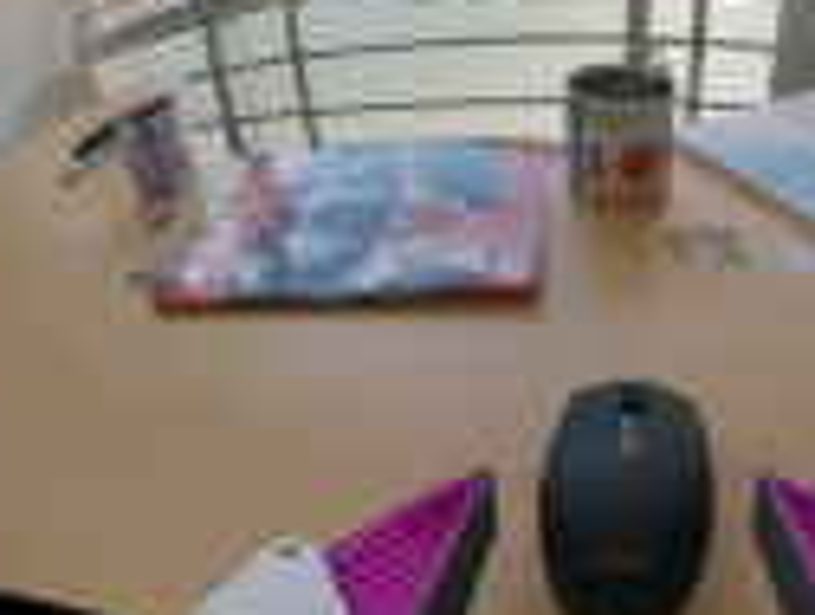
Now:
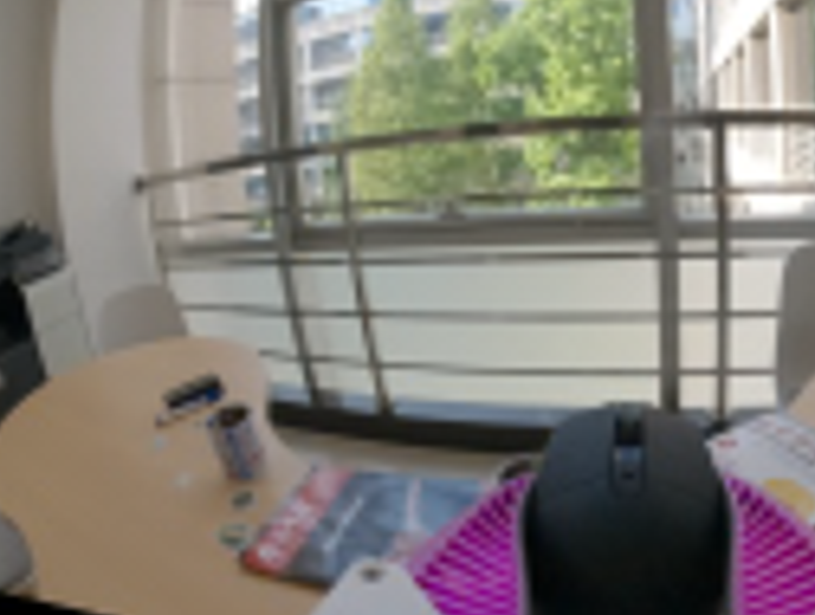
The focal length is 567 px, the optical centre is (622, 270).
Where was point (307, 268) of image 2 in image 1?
[233, 21]
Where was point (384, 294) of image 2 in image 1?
[320, 33]
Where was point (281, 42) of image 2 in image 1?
out of view
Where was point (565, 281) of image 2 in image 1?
[525, 2]
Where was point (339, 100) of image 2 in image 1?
out of view
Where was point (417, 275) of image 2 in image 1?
[355, 7]
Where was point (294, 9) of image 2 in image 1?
out of view
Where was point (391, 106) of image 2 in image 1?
out of view
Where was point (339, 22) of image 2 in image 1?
out of view
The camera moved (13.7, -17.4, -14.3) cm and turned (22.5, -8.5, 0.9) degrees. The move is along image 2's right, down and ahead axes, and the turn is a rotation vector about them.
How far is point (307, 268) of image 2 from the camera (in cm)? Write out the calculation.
Same point in image 1: (233, 21)
Lens distortion: too large to triangulate
Estimated depth ≈ 203.9 cm
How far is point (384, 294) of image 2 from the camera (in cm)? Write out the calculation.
Same point in image 1: (320, 33)
Lens distortion: too large to triangulate
Estimated depth ≈ 197.5 cm
